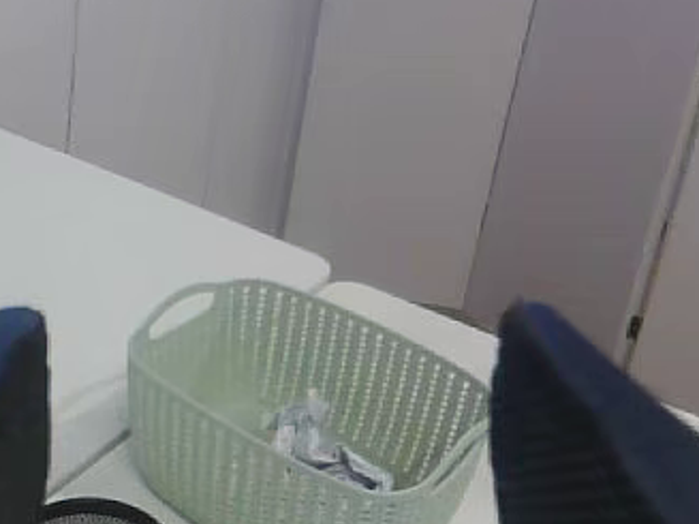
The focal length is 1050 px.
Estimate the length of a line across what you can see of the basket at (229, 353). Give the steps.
True size ≈ 21.8 cm
Edges: (132, 354), (451, 514)
Apparent size = √((451 - 132)² + (514 - 354)²) = 357 px
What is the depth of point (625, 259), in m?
1.939
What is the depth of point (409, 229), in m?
2.209
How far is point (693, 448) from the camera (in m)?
0.088
